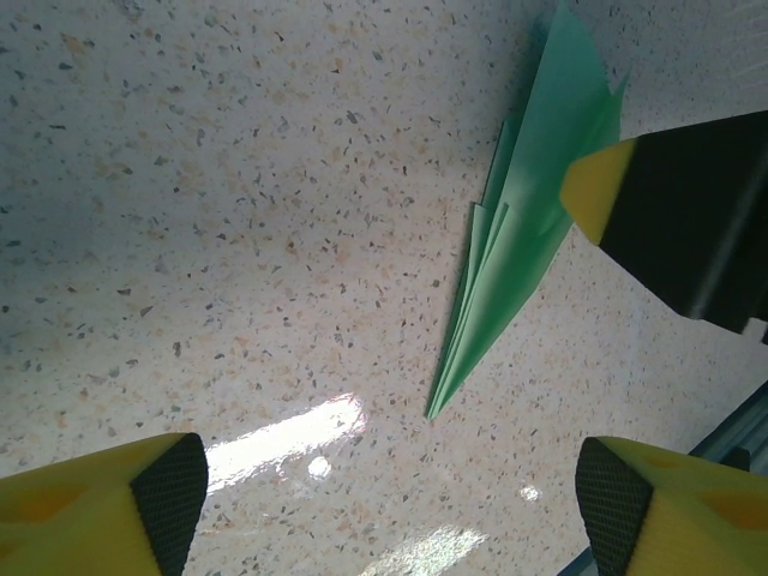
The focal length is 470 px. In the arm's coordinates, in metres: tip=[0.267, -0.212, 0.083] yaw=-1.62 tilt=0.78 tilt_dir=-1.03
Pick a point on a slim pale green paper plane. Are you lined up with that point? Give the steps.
Slim pale green paper plane: pixel (521, 222)
Going straight down, the gripper lands at: (248, 381)
Offset right in the picture ≈ 0.134 m
Offset up in the picture ≈ 0.056 m
Picture right, in the arm's axes = (cos(yaw), sin(yaw)) = (cos(-1.62), sin(-1.62)) = (-0.049, -0.999)
Picture up, in the arm's axes = (-sin(yaw), cos(yaw)) = (0.999, -0.049)
Move = offset right × picture right + offset up × picture up = 0.134 × (-0.049, -0.999) + 0.056 × (0.999, -0.049) = (0.049, -0.137) m
Target = tip + move = (0.267, -0.212) + (0.049, -0.137) = (0.316, -0.349) m
Distance to move = √(0.049² + (-0.137)²) = 0.145 m
Lined up (within 0.02 m)? 0.145 ≥ 0.02, so no
